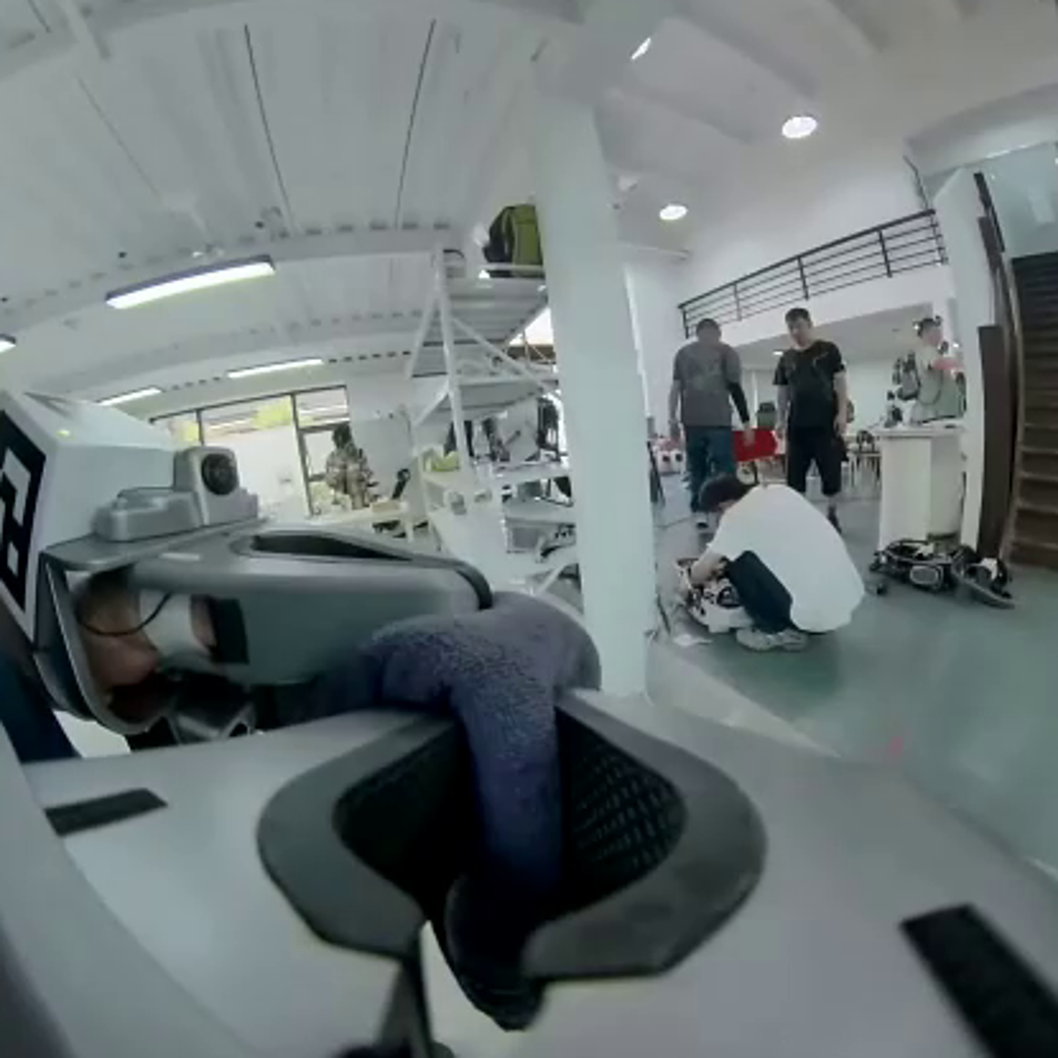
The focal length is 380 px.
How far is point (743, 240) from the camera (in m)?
5.863
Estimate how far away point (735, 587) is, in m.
1.361
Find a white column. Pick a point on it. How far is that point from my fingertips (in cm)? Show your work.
Where the fingertips would meet: pixel (509, 684), depth: about 10.7 cm
White column: pixel (600, 378), depth: about 142.0 cm
Ahead = object depth - fingertip depth = 142.0 - 10.7 = 131.3 cm
Right of the fingertips: about 26.2 cm
Down from the fingertips: about -53.0 cm
Distance = sqrt(ahead^2 + right^2 + down^2) = sqrt(131.3^2 + 26.2^2 + (-53.0)^2) = 144.0 cm
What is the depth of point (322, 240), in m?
2.230
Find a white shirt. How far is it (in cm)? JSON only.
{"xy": [771, 523], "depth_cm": 122.6}
